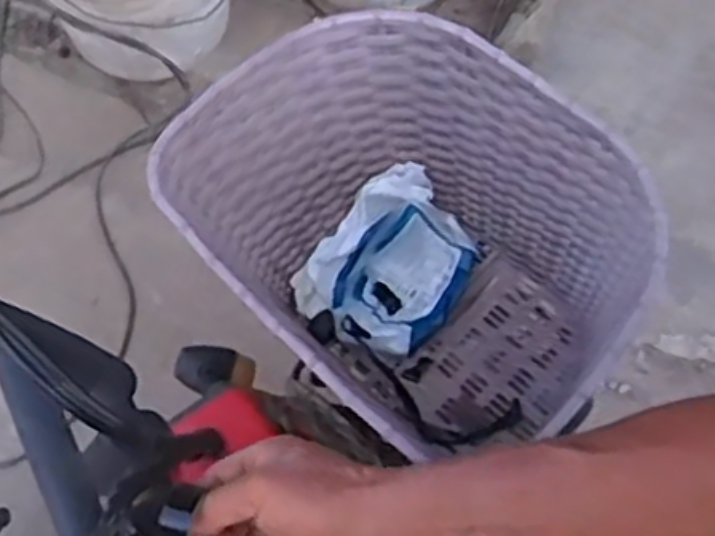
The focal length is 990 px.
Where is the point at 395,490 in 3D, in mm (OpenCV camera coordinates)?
(19, 115, 515)

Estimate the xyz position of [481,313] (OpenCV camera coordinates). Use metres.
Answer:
(0.113, 0.041, 0.902)

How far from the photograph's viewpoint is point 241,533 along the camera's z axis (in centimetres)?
56.3

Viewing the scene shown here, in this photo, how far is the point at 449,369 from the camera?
0.89 metres

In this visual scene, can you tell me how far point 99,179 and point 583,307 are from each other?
87.2 centimetres

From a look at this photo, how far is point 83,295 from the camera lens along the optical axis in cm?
143.9

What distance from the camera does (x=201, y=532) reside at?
542 millimetres

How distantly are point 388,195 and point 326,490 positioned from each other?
41.8 centimetres

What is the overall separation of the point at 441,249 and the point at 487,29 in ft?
2.71

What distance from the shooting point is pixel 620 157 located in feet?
2.25

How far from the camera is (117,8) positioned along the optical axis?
1.30 meters

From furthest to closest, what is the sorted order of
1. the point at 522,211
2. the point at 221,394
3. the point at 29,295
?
the point at 29,295, the point at 522,211, the point at 221,394

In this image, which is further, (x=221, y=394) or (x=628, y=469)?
(x=221, y=394)

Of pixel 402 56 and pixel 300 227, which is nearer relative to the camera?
pixel 402 56

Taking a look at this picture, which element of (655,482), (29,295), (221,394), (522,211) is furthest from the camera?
(29,295)

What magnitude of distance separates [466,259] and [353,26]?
240 millimetres

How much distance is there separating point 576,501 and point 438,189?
453mm

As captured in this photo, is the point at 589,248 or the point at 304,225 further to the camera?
the point at 304,225

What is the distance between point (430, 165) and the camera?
881 mm

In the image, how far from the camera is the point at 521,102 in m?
0.74

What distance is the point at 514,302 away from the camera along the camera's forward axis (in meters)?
0.90

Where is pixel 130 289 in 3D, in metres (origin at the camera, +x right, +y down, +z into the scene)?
(-0.331, 0.031, 1.458)

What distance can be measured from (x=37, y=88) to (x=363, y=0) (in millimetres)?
512
